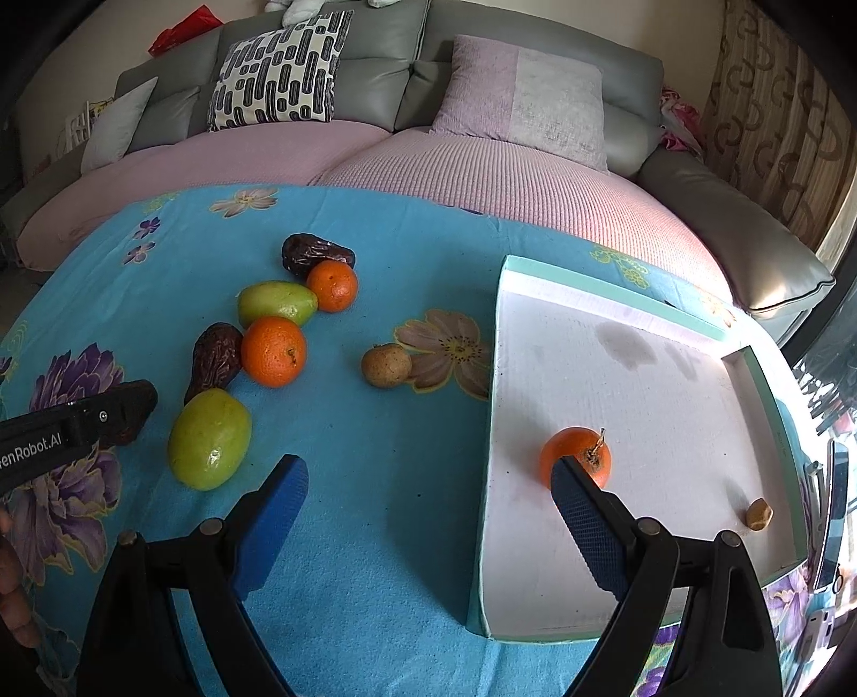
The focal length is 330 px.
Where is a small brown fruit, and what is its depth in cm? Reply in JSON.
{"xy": [385, 366], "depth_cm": 17.1}
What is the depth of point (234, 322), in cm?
20.0
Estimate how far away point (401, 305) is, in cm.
22.8
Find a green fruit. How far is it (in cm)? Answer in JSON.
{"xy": [209, 436], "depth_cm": 12.1}
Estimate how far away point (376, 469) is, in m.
0.152
